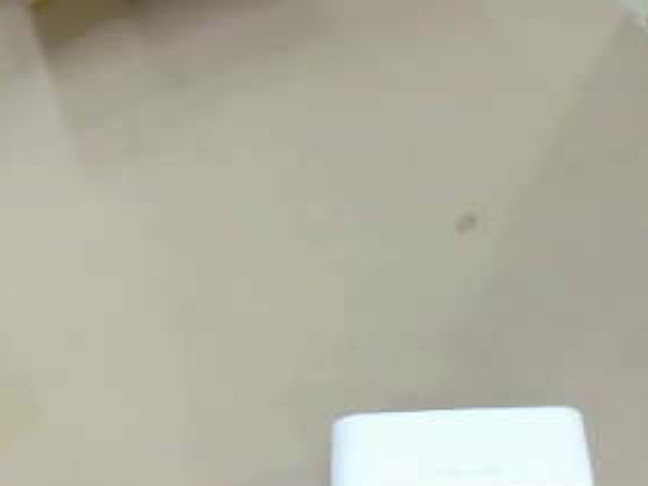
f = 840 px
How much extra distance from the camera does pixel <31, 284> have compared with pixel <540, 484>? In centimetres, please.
about 17.2 centimeters

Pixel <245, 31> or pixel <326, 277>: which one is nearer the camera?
pixel <326, 277>

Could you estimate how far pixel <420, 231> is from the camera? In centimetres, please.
about 56.7 centimeters

